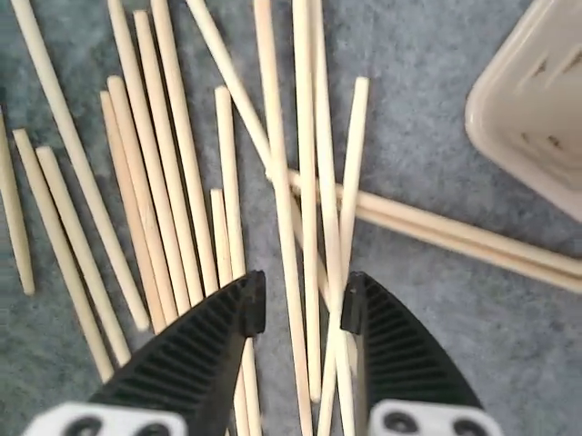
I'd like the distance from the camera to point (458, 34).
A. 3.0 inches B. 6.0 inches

B.

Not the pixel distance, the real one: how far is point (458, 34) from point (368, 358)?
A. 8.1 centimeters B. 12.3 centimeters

B.

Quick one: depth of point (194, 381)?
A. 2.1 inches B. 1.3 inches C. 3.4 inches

C.

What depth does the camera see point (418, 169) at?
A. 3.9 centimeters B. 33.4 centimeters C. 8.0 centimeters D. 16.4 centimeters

D.

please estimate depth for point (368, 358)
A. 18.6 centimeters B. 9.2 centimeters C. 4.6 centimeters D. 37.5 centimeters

B.

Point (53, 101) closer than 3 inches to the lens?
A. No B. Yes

A.

